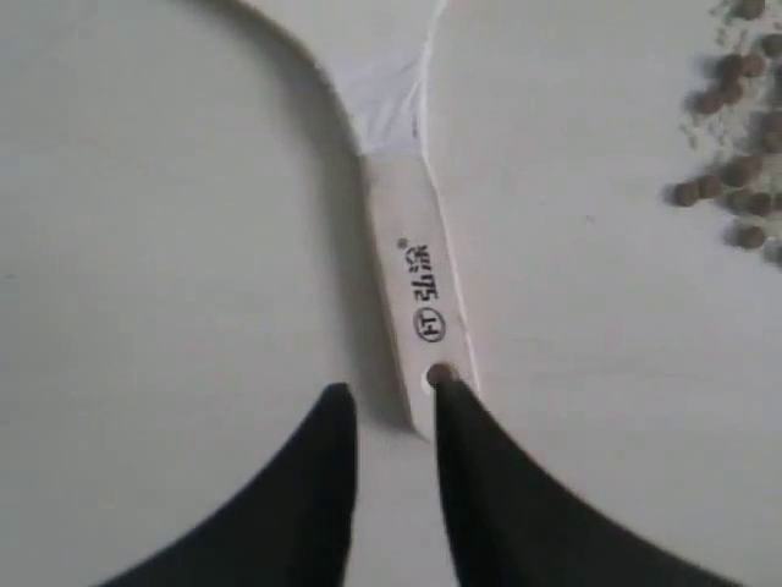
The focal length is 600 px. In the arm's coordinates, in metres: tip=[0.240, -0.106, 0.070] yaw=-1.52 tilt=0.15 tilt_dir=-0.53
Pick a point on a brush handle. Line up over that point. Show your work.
Brush handle: pixel (416, 270)
Going straight down, the gripper lands at: (372, 301)
Offset right in the image ≈ 0.014 m
Offset up in the image ≈ 0.012 m
Image right, in the arm's axes = (cos(yaw), sin(yaw)) = (cos(-1.52), sin(-1.52)) = (0.051, -0.999)
Image up, in the arm's axes = (-sin(yaw), cos(yaw)) = (0.999, 0.051)
Move = offset right × image right + offset up × image up = 0.014 × (0.051, -0.999) + 0.012 × (0.999, 0.051) = (0.013, -0.013) m
Goal = tip + move = (0.240, -0.106) + (0.013, -0.013) = (0.253, -0.119) m
Length of the move = √(0.013² + (-0.013)²) = 0.018 m
Already lined up (within 0.02 m)? 0.018 < 0.02, so yes
